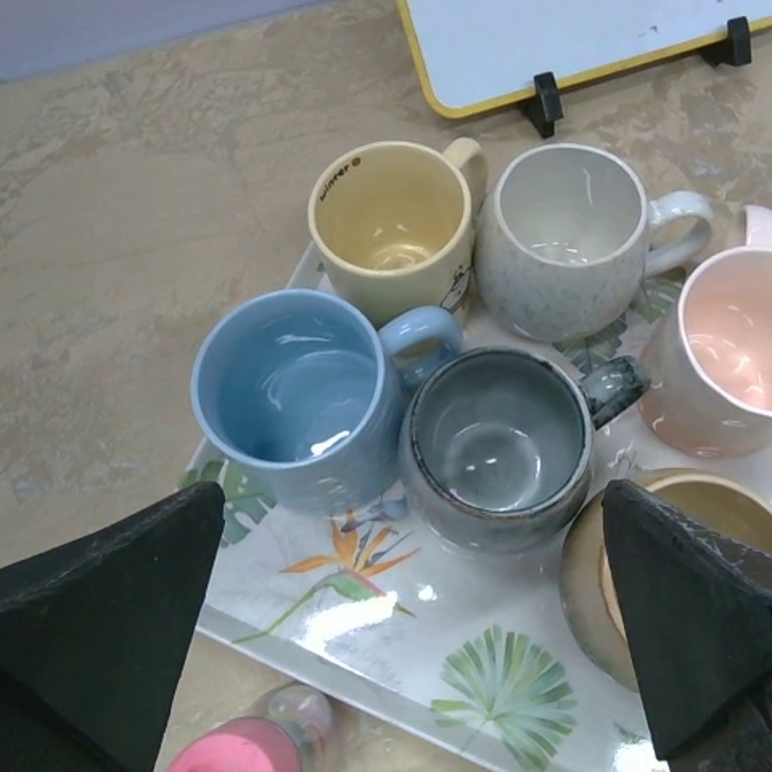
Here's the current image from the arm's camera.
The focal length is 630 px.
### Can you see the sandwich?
no

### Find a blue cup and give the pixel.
(x=285, y=386)

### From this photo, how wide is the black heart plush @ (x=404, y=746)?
I'd need a view that shows the black heart plush, and this one doesn't.

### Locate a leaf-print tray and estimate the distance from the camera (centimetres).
(x=470, y=684), 32.2 cm

